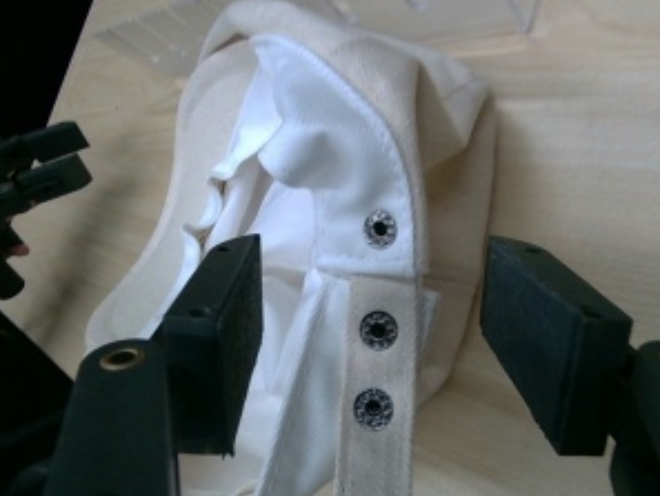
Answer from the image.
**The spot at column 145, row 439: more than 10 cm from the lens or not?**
no

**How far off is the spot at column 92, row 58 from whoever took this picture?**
around 52.2 cm

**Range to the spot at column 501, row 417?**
around 16.5 cm

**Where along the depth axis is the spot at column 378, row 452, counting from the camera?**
around 11.6 cm

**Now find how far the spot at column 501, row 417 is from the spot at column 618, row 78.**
around 12.5 cm

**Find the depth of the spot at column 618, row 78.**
around 16.8 cm

